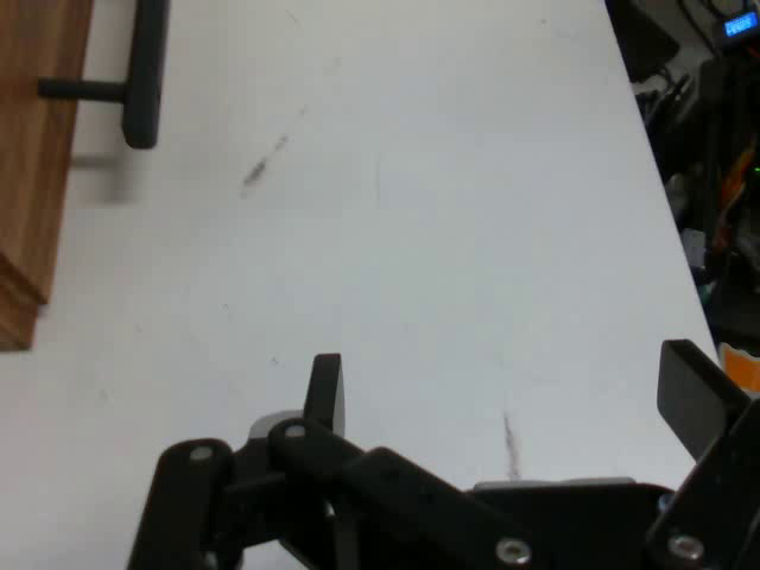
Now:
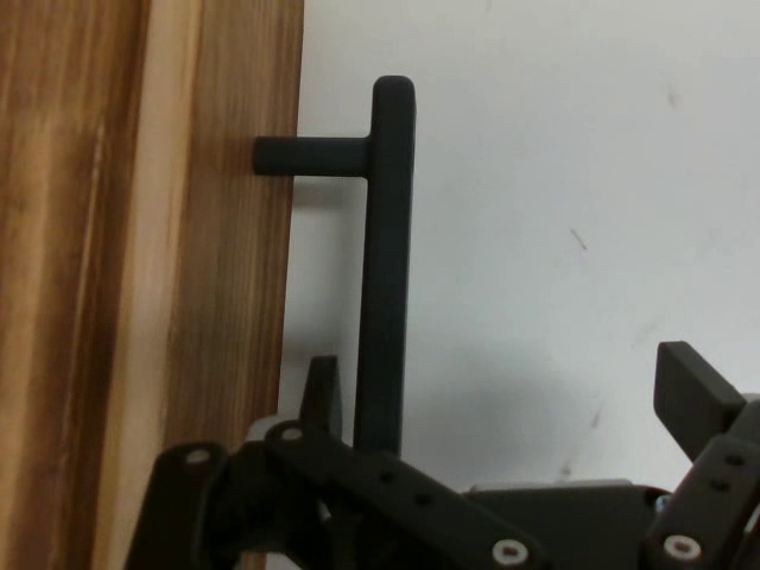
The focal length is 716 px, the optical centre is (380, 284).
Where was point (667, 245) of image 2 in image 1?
[342, 24]
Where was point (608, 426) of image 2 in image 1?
[307, 112]
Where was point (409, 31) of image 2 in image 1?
out of view
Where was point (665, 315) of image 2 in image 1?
[341, 58]
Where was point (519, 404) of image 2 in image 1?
[252, 101]
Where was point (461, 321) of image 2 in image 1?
[215, 58]
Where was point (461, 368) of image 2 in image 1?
[214, 83]
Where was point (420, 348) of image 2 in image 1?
[187, 72]
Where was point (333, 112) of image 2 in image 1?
out of view
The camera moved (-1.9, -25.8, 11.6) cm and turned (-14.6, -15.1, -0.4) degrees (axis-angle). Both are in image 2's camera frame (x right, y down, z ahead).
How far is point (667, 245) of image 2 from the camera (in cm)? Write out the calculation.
In image 1: (342, 24)
Lens distortion: small
Corrected for the turn = (342, 24) rotated by (14.6, 15.1, 0.4) degrees = (545, -219)
Disparity in y = -219 − 245 = -464 px
Pixels from centre = -219 − 284 = -503 px
Depth = (focal length × move down − pixels from centre × move ahead) ÷ disparity = (716 × (-25.8) − (-503) × 11.6) ÷ (-464) = (-18472.8 − (-5834.8)) ÷ (-464) = -12638 ÷ (-464) = 27.2 cm
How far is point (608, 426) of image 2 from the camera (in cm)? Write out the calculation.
In image 1: (307, 112)
Lens distortion: small
Corrected for the turn = (307, 112) rotated by (14.6, 15.1, 0.4) degrees = (502, -102)
Disparity in y = -102 − 426 = -528 px
Pixels from centre = -102 − 284 = -386 px
Depth = (focal length × move down − pixels from centre × move ahead) ÷ disparity = (716 × (-25.8) − (-386) × 11.6) ÷ (-528) = (-18472.8 − (-4477.6)) ÷ (-528) = -13995.2 ÷ (-528) = 26.5 cm
